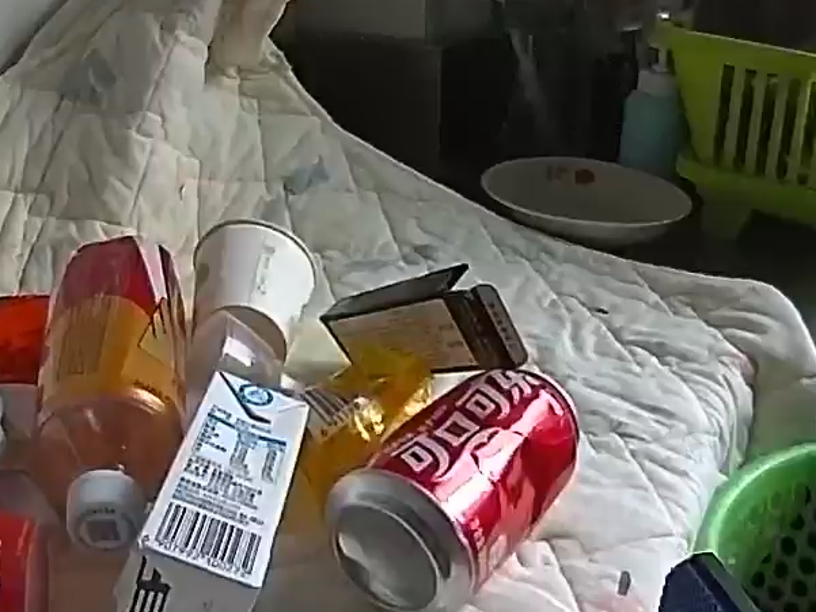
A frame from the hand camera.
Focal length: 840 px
<question>Is a rightward sweep from the image centre the one that risks meeting the orange bottle at pixel (116, 334)?
[A] no
[B] yes</question>
<answer>[A] no</answer>
<question>If a pan meant to centre the orange bottle at pixel (116, 334) went the wrong way, which edge of the view would the orange bottle at pixel (116, 334) drift toward, right or left?
[A] left
[B] right</question>
<answer>[A] left</answer>
<question>Would a person facing the camera need to reach to their left to get the white carton at pixel (198, 566)?
[A] yes
[B] no</question>
<answer>[B] no</answer>
